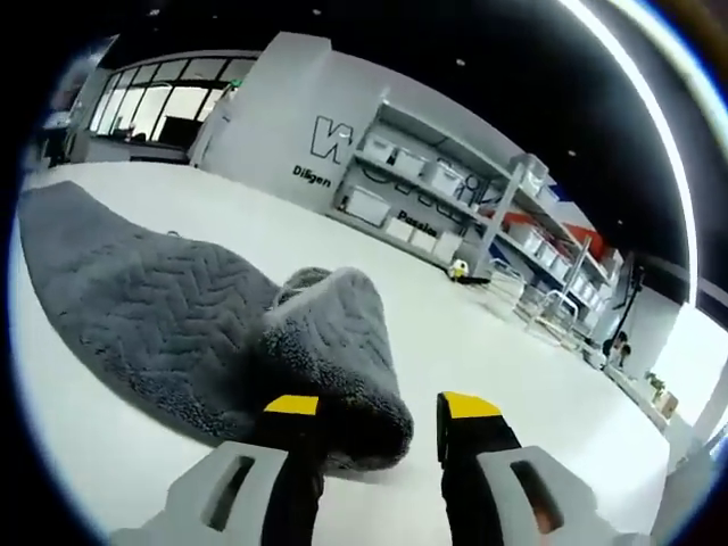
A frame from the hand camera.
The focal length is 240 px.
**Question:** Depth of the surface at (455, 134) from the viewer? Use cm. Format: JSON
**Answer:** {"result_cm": 233}

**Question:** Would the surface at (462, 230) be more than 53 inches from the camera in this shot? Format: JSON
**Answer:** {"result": true}

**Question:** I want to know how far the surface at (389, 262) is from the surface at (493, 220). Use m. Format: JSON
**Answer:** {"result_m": 1.84}

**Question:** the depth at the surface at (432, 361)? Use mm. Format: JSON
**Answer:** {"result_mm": 262}

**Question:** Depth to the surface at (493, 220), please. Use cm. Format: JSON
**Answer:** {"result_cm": 205}

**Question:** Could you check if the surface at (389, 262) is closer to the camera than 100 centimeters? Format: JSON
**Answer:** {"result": true}

